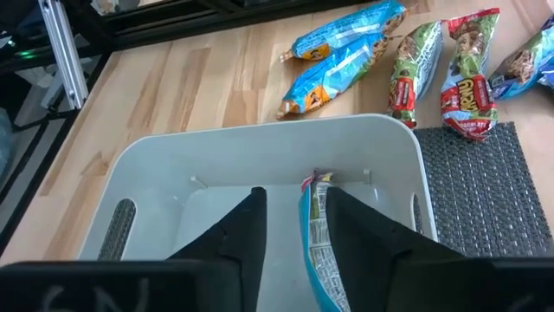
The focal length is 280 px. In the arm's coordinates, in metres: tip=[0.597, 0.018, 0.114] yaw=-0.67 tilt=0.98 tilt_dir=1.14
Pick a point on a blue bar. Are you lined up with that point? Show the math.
Blue bar: pixel (316, 247)
Going straight down, the gripper lands at: (344, 263)
Offset right in the image: about -0.013 m
Offset up in the image: about 0.005 m
Image right, in the arm's axes = (cos(yaw), sin(yaw)) = (cos(-0.67), sin(-0.67)) = (0.784, -0.621)
Image up, in the arm's axes = (-sin(yaw), cos(yaw)) = (0.621, 0.784)
Move = offset right * image right + offset up * image up = -0.013 * (0.784, -0.621) + 0.005 * (0.621, 0.784) = (-0.007, 0.012) m
Goal = tip + move = (0.597, 0.018) + (-0.007, 0.012) = (0.590, 0.030) m
Length of the move = sqrt((-0.007)^2 + 0.012^2) = 0.014 m
Lined up (within 0.02 m)? 0.014 < 0.02, so yes
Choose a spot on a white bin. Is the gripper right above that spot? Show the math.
White bin: pixel (259, 142)
Going straight down, the gripper lands at: (344, 263)
Offset right in the image: about -0.037 m
Offset up in the image: about 0.065 m
Image right, in the arm's axes = (cos(yaw), sin(yaw)) = (cos(-0.67), sin(-0.67)) = (0.784, -0.621)
Image up, in the arm's axes = (-sin(yaw), cos(yaw)) = (0.621, 0.784)
Move = offset right * image right + offset up * image up = -0.037 * (0.784, -0.621) + 0.065 * (0.621, 0.784) = (0.011, 0.074) m
Goal = tip + move = (0.597, 0.018) + (0.011, 0.074) = (0.608, 0.092) m
Length of the move = sqrt(0.011^2 + 0.074^2) = 0.075 m
Lined up (within 0.02 m)? 0.075 >= 0.02, so no
